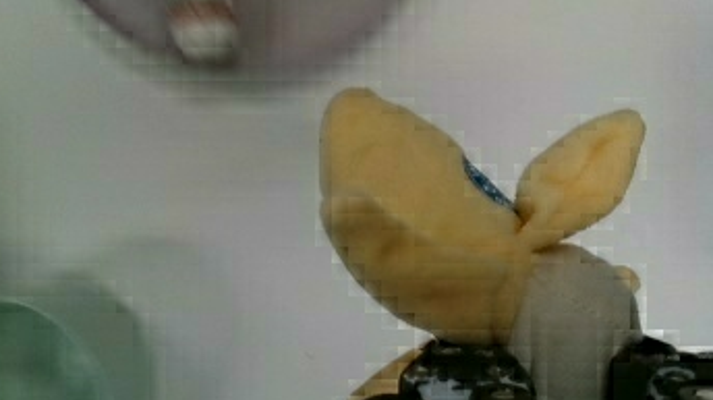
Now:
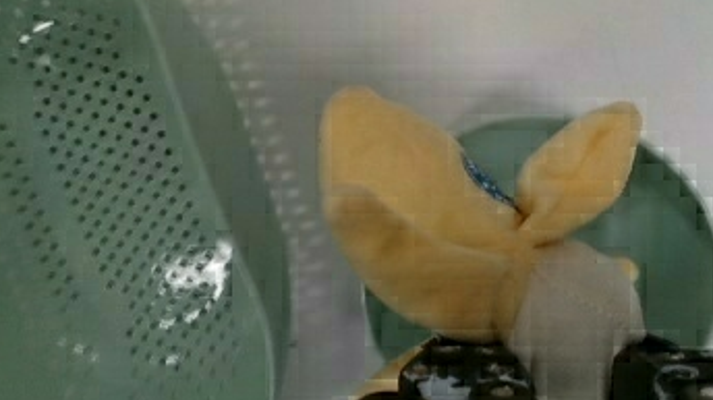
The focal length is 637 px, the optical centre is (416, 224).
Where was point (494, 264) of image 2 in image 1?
moved
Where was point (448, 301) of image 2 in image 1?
moved
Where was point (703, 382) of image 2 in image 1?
on the gripper
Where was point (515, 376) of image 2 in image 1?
on the gripper
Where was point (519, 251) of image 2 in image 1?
moved
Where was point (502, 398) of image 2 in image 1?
on the gripper
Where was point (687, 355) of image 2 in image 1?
on the gripper
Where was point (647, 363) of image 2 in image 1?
on the gripper
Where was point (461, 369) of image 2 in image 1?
on the gripper
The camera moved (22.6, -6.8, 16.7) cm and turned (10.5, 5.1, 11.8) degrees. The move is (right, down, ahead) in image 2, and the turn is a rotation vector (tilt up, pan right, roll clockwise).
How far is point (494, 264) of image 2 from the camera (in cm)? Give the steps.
Match in image 1: it moved, so can't triangulate
Estimated depth: about 15.1 cm
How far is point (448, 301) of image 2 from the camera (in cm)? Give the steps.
Match in image 1: it moved, so can't triangulate
Estimated depth: about 15.1 cm
